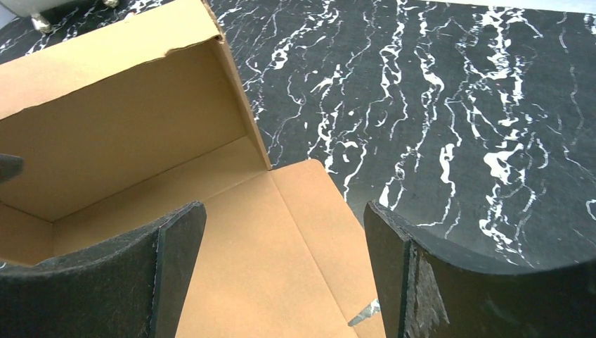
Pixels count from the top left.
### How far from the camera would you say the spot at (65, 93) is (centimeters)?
18.4 cm.

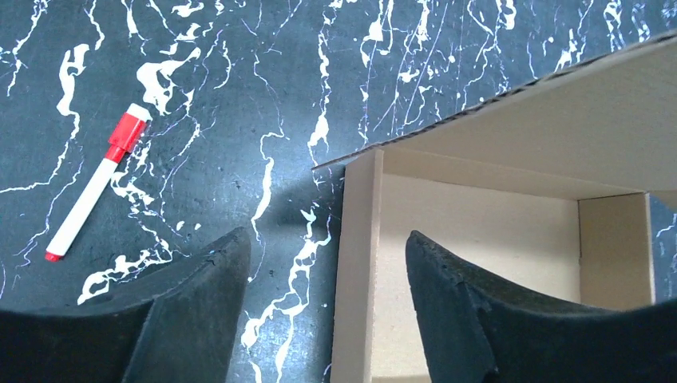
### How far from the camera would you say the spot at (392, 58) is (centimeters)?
30.9 cm.

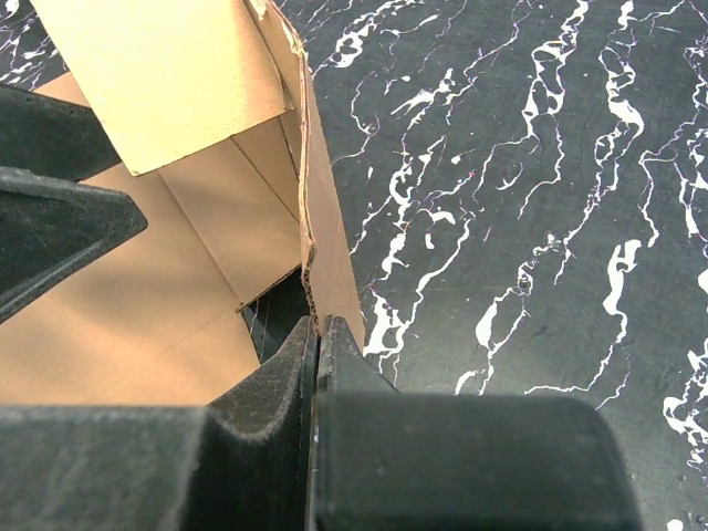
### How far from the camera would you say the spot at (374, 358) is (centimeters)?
27.1 cm.

